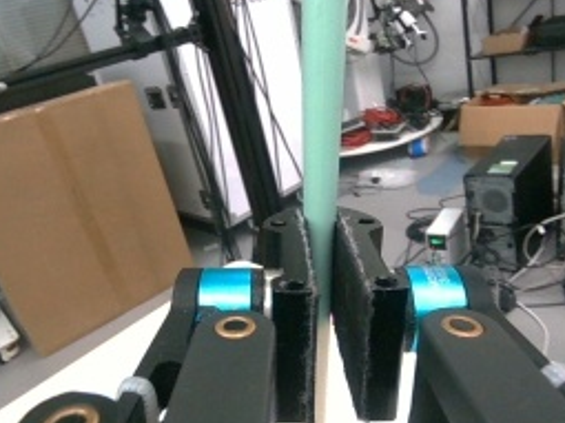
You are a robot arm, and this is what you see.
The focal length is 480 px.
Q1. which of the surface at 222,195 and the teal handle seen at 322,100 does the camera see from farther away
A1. The surface at 222,195

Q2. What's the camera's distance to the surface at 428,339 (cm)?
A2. About 6.7 centimeters

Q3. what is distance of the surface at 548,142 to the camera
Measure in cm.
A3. About 174.7 centimeters

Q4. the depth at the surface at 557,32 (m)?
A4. About 2.722 meters

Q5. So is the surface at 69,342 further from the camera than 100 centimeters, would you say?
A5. Yes

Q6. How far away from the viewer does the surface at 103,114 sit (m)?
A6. About 1.875 meters

